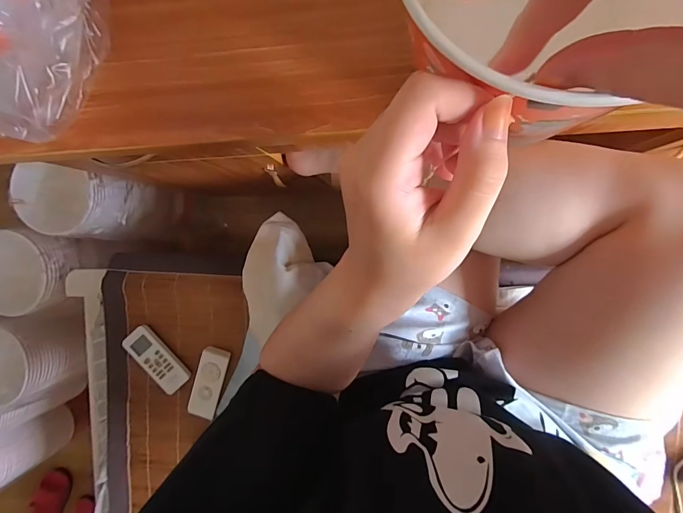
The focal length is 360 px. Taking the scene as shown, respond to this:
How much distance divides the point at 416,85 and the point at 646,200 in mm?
303

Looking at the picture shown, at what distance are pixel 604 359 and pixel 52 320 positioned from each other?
0.903m

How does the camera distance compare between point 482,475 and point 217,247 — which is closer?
point 482,475

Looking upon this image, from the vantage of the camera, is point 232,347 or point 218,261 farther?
point 218,261

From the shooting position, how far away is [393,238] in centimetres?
17.3

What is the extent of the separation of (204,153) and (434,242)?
385 millimetres

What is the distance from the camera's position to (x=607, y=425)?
384 millimetres

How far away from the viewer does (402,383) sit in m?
0.404

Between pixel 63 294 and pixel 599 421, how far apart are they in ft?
2.908

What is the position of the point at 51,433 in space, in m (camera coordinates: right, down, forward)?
(-0.750, 0.458, 0.945)

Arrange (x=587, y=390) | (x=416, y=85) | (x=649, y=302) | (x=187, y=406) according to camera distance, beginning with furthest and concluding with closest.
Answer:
1. (x=187, y=406)
2. (x=587, y=390)
3. (x=649, y=302)
4. (x=416, y=85)

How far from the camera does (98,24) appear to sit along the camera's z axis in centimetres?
28.7

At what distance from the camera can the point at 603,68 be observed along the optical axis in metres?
0.117

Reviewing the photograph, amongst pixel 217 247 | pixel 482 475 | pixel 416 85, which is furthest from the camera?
pixel 217 247

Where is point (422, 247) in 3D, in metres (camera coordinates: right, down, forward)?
(0.039, -0.005, 0.174)

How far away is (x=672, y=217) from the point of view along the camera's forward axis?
31.6 centimetres

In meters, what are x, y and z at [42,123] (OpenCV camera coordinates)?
(-0.227, -0.101, 0.277)

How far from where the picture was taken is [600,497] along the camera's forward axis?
0.952 feet

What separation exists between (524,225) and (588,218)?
0.185 ft

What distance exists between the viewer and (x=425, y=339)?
0.443 metres

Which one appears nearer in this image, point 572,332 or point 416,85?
point 416,85

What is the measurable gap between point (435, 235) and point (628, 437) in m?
0.388

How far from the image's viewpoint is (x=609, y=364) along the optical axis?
36.8cm
